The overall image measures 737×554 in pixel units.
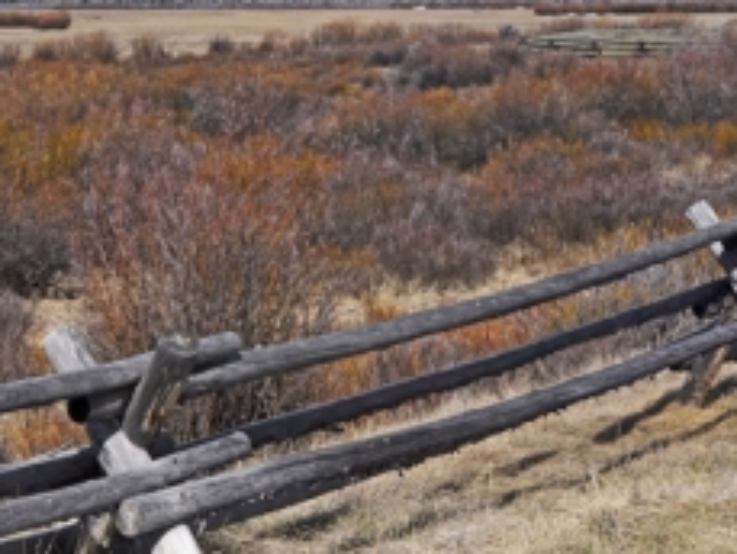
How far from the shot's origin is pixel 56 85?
2455cm

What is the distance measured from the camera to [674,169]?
75.1 feet

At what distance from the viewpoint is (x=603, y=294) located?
1235cm

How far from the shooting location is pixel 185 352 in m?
5.26

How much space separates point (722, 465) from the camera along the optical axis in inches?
285

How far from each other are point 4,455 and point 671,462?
319 cm

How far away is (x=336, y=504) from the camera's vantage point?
22.5 ft

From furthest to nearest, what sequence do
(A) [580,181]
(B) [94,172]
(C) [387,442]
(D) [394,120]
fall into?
1. (D) [394,120]
2. (A) [580,181]
3. (B) [94,172]
4. (C) [387,442]

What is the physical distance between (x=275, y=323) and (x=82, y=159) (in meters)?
9.23

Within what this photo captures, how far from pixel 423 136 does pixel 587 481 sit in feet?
56.2

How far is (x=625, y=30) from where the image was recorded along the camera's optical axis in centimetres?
5682

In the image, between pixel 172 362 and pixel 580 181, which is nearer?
pixel 172 362

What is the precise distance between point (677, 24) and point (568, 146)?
121 ft

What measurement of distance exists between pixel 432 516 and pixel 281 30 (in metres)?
55.8

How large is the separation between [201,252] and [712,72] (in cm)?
2307

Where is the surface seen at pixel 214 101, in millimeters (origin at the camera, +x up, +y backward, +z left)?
(2849, -25694, 2512)

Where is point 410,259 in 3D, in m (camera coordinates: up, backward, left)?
(0.17, -15.21, -0.39)

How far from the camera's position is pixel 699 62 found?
31746 mm

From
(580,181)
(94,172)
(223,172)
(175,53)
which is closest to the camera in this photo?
(223,172)

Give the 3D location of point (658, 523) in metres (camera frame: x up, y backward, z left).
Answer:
(-0.95, -6.25, -1.12)

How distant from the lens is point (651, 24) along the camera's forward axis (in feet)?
195

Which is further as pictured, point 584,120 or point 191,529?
point 584,120

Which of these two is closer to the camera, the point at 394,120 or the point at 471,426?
the point at 471,426
